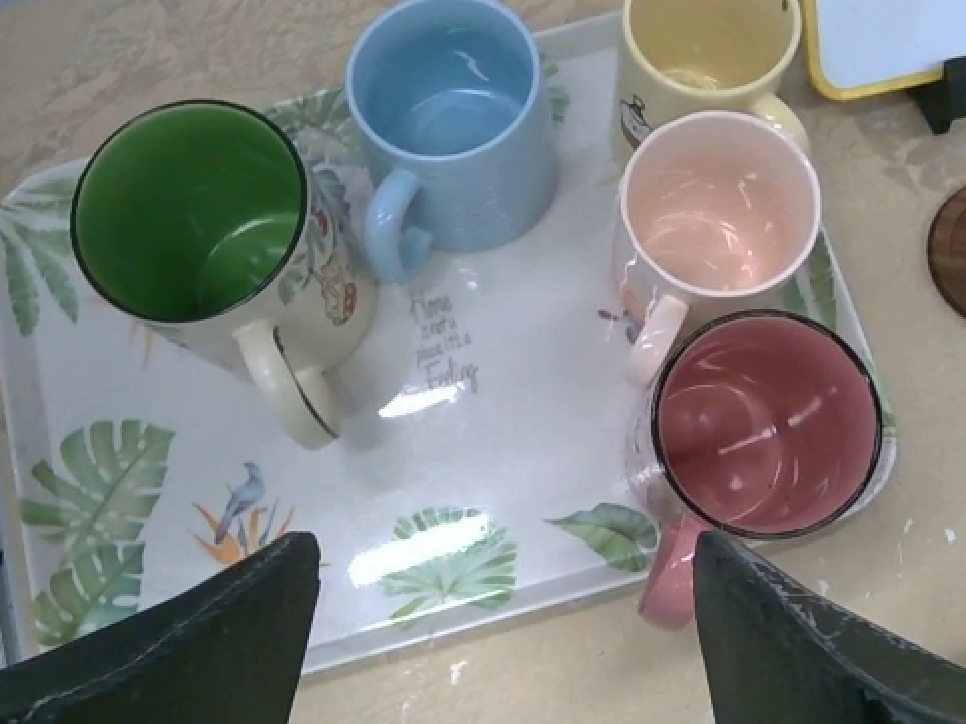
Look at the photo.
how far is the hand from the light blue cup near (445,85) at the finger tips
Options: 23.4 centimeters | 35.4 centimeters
35.4 centimeters

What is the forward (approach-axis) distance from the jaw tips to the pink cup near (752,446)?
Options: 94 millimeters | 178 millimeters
178 millimeters

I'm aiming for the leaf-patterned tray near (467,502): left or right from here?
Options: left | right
left

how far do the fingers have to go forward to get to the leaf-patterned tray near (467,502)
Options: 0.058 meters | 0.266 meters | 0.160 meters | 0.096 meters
0.160 meters

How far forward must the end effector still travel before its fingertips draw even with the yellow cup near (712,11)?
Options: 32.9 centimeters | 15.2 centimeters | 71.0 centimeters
32.9 centimeters

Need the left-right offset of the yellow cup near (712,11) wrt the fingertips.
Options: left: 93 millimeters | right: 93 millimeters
right: 93 millimeters

